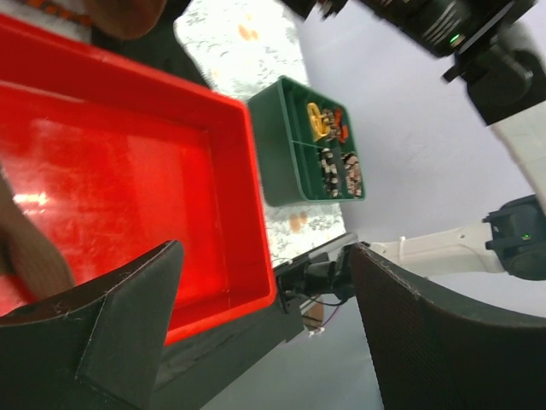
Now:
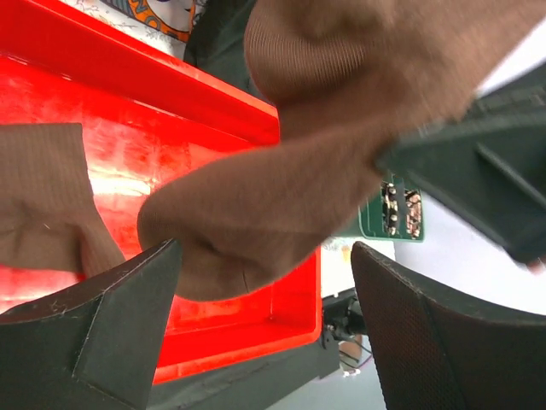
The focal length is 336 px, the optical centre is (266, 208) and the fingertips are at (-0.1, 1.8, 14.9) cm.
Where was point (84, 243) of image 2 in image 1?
[11, 242]
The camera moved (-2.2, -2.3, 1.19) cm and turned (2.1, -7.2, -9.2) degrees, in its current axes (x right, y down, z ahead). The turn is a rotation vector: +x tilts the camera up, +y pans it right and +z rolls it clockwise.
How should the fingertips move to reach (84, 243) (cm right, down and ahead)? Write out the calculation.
Match in image 1: (11, 242)
Lens distortion: small
Without the rotation = (11, 242) rotated by (-2.1, 7.2, 9.2) degrees = (69, 216)
Parallax in y = 216 - 243 = -27 px
Pixels from centre = 216 - 208 = 8 px
Depth = (focal length · move down - pixels from centre · move ahead) / parallax = (336 · (-2.3) - 8 · 1.19) / (-27) = (-772.8 - 9.52) / (-27) = -782.32 / (-27) = 29.0 cm
Right of the camera = (x - centre x) · depth / focal length = (84 - 266) · 29.0 / 336 = -15.7 cm
Down from the camera = (y - centre y) · depth / focal length = (243 - 208) · 29.0 / 336 = 3.0 cm
From the fingertips = (right, down, depth) - fingertips = (-15.7, 3.0, 29.0) - (-0.1, 1.8, 14.9) = (-15.6, 1.2, 14.1) cm
Is that point where the fingertips would close? no
